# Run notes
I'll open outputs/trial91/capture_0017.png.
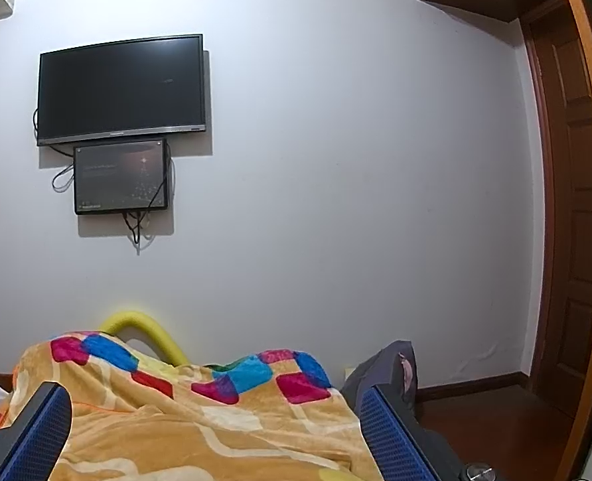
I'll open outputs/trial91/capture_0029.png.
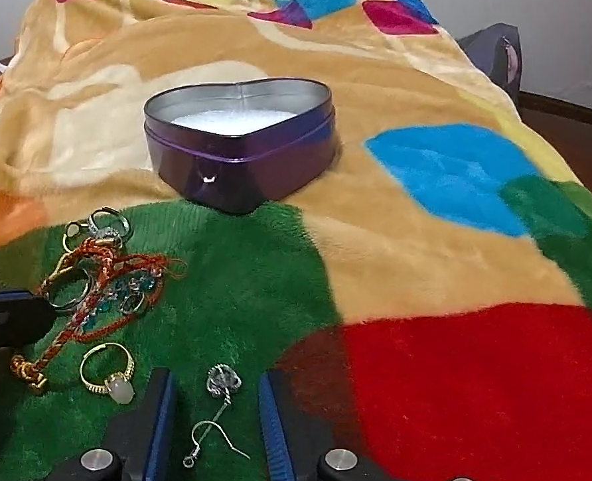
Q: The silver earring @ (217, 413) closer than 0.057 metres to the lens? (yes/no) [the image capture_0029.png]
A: No
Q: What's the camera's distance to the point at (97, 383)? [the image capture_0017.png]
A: About 0.75 metres
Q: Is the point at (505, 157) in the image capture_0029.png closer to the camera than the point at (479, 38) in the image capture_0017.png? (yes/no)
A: Yes
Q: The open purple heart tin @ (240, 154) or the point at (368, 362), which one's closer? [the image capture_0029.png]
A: The point at (368, 362)
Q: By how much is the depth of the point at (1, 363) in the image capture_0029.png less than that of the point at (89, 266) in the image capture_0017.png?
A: 1.47 metres
